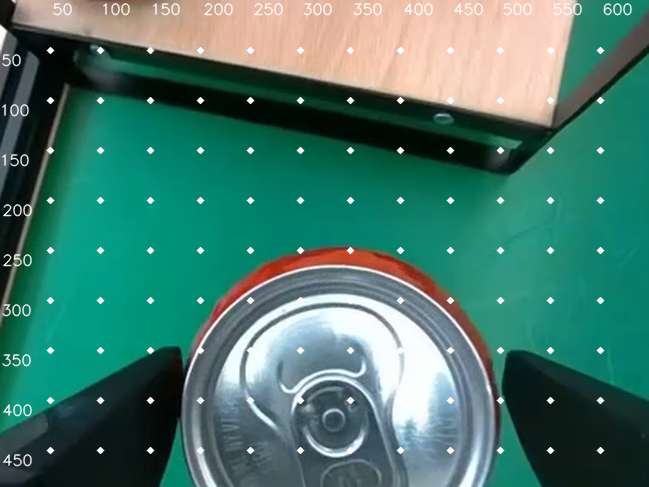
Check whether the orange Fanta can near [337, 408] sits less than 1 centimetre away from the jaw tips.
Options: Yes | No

No

